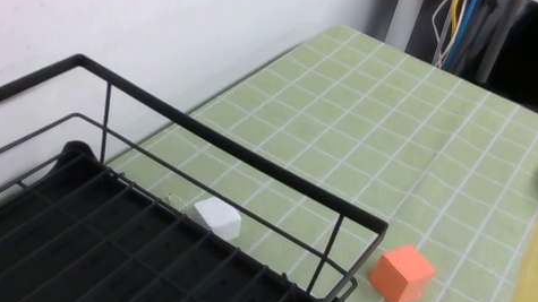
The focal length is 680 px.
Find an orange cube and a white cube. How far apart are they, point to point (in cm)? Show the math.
Orange cube: pixel (402, 273), depth ≈ 60.0 cm
White cube: pixel (213, 214), depth ≈ 60.8 cm
Offset in the image plane ≈ 17.4 cm
Depth offset = 60.8 - 60.0 = 0.8 cm
Straight-line distance = √(offset in the image plane² + depth offset²) = √(17.4² + 0.8²) = 17.4 cm
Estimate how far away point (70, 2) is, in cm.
56.1
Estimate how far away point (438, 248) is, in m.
0.675
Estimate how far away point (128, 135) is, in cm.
72.8
